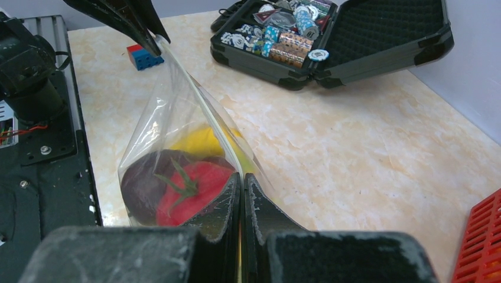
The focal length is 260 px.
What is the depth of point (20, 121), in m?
0.391
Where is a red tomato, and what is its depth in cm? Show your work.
Location: (199, 188)
Edges: (156, 219), (217, 164)
Apparent span = sqrt((217 - 156)**2 + (219 - 164)**2) = 82 px
Physical span ~ 6.9 cm
Distance from the camera = focal length * physical span / apparent span = 260 * 6.9 / 82 = 21.9 cm
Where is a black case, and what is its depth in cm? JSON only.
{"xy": [385, 36], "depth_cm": 46.7}
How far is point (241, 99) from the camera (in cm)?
49.5
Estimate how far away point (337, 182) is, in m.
0.410
